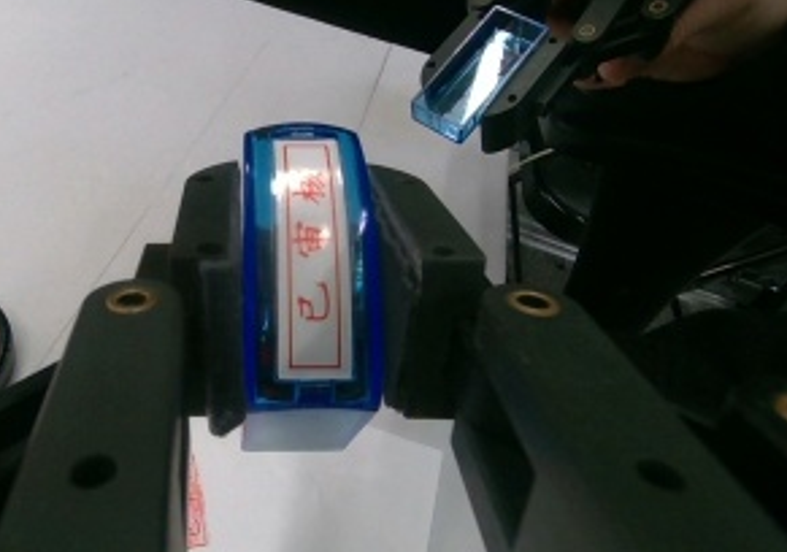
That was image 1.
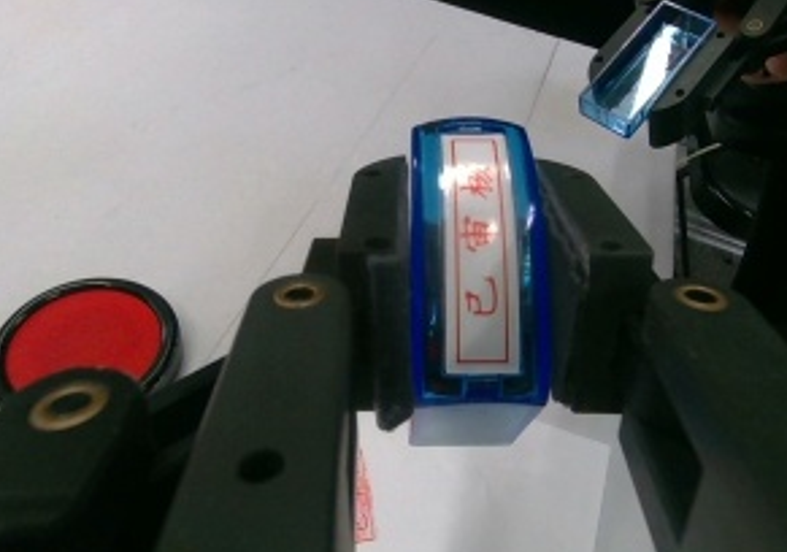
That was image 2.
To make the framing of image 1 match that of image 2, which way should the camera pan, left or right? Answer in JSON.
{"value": "left"}

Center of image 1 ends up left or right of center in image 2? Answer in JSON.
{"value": "right"}

